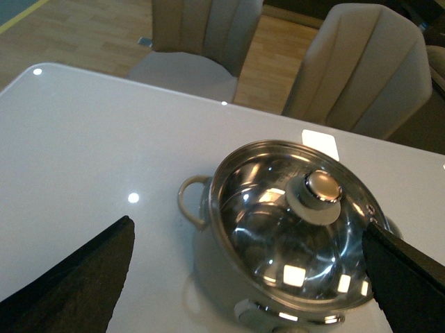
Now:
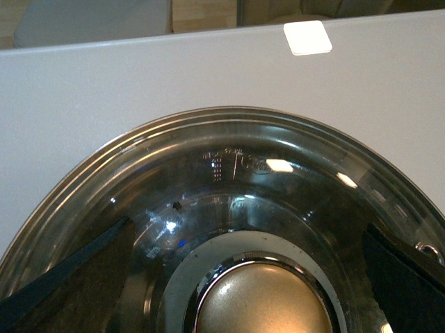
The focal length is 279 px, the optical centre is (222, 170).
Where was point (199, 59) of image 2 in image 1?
[269, 125]
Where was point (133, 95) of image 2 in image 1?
[229, 132]
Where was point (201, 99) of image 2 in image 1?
hidden
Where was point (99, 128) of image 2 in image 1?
[207, 143]
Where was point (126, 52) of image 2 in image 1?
[228, 108]
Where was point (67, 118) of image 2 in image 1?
[189, 132]
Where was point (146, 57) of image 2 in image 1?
[239, 114]
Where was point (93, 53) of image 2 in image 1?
[209, 102]
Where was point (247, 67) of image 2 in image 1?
[295, 139]
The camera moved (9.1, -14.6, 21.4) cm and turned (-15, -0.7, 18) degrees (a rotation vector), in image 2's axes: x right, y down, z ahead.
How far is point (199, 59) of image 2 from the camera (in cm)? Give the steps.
Same point in image 1: (269, 125)
Lens distortion: small
Without the rotation = (269, 125) rotated by (15, 0.7, -18) degrees = (247, 31)
Disparity in x = 247 − 199 = 48 px
Pixels from centre = 247 − 222 = 25 px
Depth = (focal length × move right − pixels from centre × move ahead) / disparity = (279 × 9.1 − 25 × 21.4) / 48 = (2538.9 − 535) / 48 = 2003.9 / 48 = 41.7 cm
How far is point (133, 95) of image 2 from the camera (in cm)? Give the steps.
Same point in image 1: (229, 132)
Lens distortion: small
Without the rotation = (229, 132) rotated by (15, 0.7, -18) degrees = (208, 53)
Disparity in x = 208 − 133 = 75 px
Pixels from centre = 208 − 222 = -14 px
Depth = (focal length × move right − pixels from centre × move ahead) / disparity = (279 × 9.1 − (-14) × 21.4) / 75 = (2538.9 − (-299.6)) / 75 = 2838.5 / 75 = 37.8 cm
